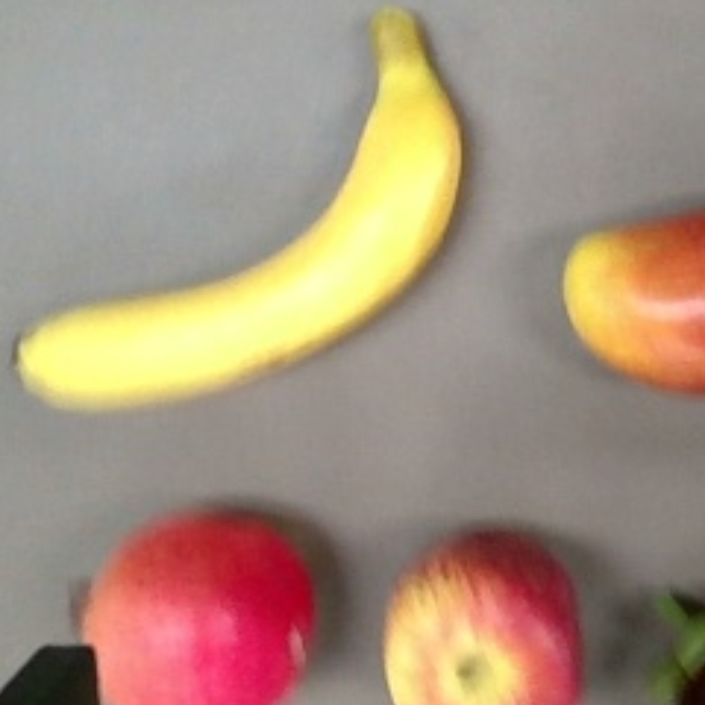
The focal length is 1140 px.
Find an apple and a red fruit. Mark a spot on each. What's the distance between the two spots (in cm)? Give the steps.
Apple: pixel (486, 612), depth ≈ 37.3 cm
Red fruit: pixel (198, 606), depth ≈ 37.8 cm
Offset in the image plane ≈ 9.6 cm
Depth offset = 37.8 − 37.3 = 0.5 cm
Straight-line distance = √(offset in the image plane² + depth offset²) = √(9.6² + 0.5²) = 9.6 cm
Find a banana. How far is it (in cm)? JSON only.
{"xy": [207, 339], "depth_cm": 39.9}
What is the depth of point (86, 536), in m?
0.449
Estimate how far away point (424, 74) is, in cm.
39.9
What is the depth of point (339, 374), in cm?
43.2
